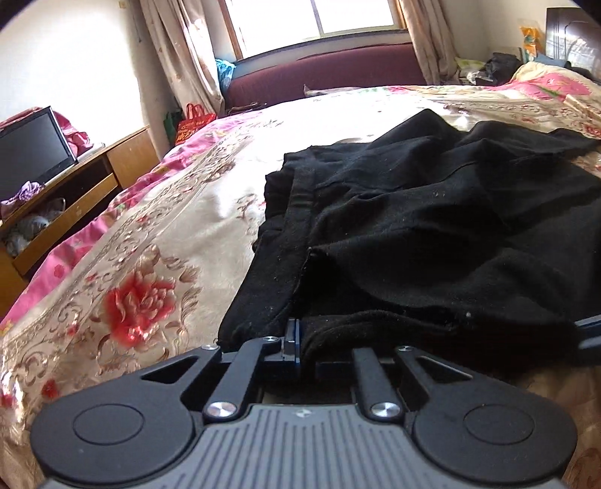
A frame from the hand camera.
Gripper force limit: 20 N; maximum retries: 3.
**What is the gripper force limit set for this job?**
The gripper force limit is 20 N.

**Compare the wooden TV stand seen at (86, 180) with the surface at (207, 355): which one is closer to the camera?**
The surface at (207, 355).

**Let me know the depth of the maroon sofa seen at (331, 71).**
179.0 cm.

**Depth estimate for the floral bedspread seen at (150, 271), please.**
26.8 cm.

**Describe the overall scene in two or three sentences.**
A gripper reaches over a bed with a shiny, flower-patterned cover, where a dark piece of clothing is spread out. Behind the bed are a window with curtains and a maroon upholstered piece of furniture. A wooden cabinet with a screen on it stands on the left.

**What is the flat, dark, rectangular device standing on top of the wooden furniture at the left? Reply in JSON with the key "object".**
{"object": "screen"}

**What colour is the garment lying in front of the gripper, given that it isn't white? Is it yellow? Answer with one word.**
Black

